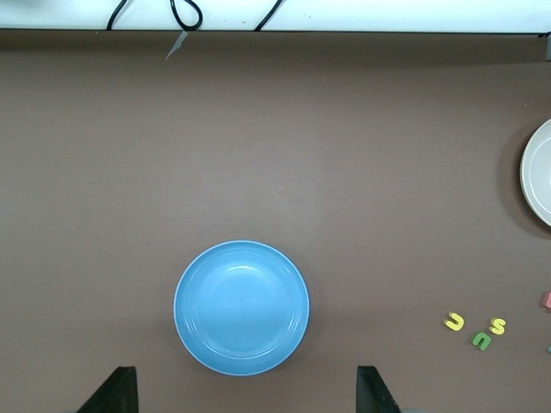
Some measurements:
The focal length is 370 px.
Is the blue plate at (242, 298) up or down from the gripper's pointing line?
down

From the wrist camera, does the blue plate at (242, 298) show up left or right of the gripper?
left

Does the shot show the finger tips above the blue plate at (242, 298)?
no

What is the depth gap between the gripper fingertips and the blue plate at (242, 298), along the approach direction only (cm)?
39.0

